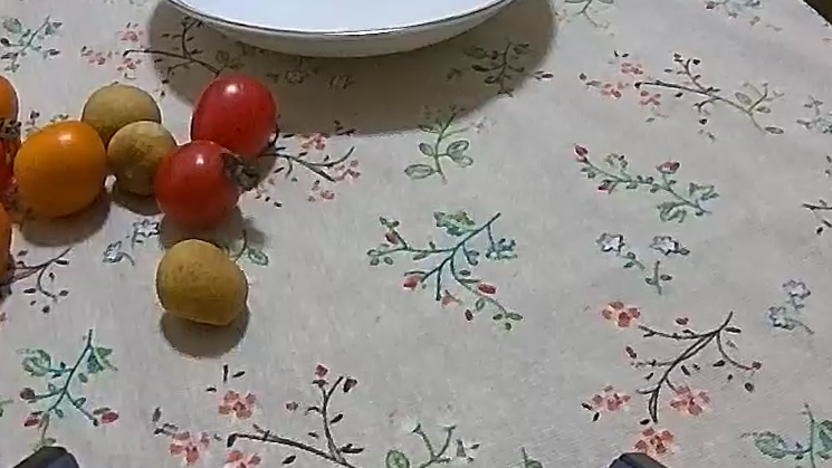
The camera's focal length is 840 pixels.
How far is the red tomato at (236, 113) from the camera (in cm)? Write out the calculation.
True size ≈ 3.0 cm
Endpoints: (199, 98), (275, 129)
Size in the image = √((275 - 199)² + (129 - 98)²) = 82 px
Depth = focal length · true size / size in the image = 840 · 3.0 / 82 = 30.7 cm
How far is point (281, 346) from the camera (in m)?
0.248
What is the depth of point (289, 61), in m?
0.344
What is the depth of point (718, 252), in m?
0.261
